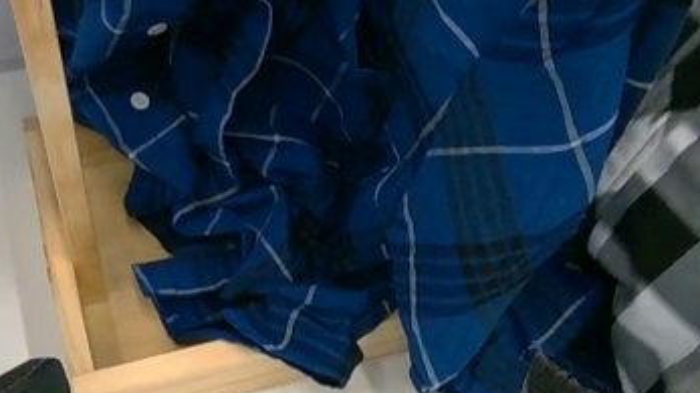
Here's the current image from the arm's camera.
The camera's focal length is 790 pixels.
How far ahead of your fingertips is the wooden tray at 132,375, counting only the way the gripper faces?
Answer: ~6.5 in
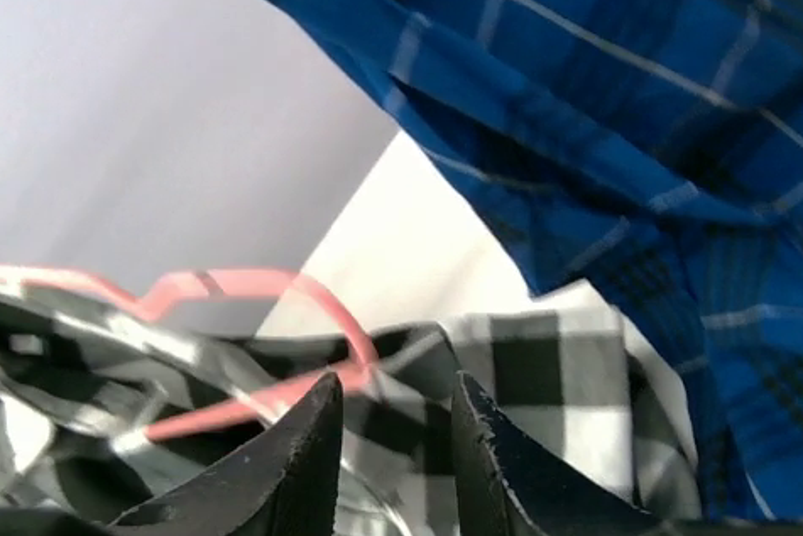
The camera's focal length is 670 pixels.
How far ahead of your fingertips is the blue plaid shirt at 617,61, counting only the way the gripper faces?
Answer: ~7.8 in
